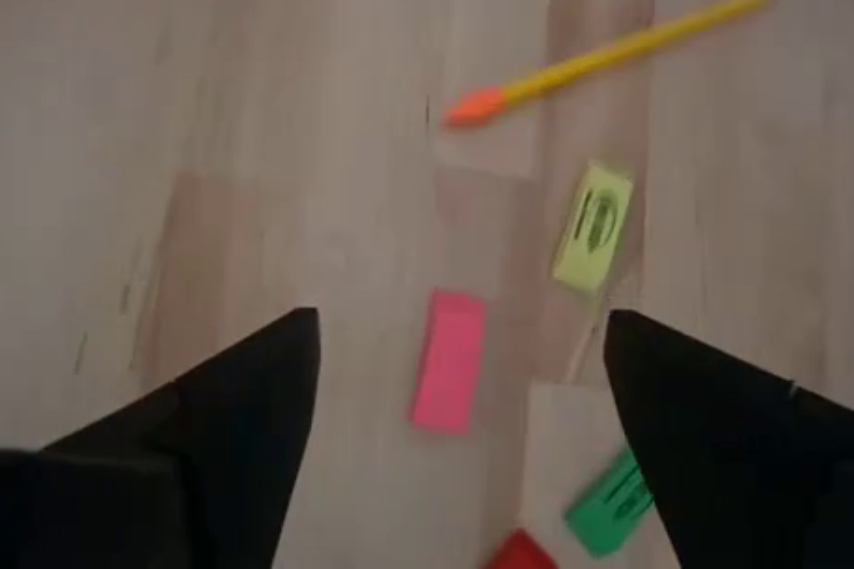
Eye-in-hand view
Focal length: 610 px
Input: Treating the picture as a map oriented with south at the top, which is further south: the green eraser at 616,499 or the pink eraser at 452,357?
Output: The pink eraser.
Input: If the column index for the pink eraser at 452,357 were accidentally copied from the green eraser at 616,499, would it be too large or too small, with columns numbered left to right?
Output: Too large.
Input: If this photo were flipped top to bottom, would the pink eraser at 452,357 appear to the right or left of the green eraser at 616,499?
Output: Left.
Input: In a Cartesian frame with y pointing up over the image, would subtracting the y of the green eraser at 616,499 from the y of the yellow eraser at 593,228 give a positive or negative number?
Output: Positive.
